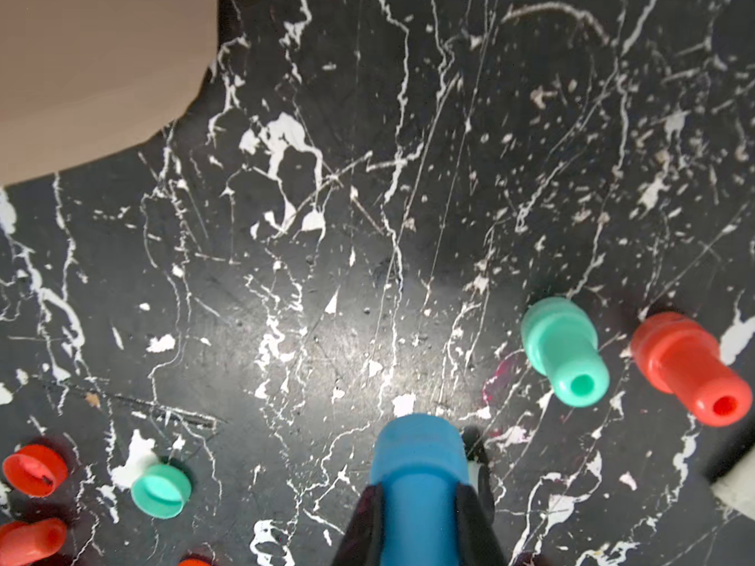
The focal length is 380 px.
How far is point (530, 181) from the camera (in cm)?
13.6
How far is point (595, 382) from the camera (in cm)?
11.9
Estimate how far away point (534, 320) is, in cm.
14.2
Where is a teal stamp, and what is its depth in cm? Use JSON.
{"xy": [563, 350], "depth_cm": 12.5}
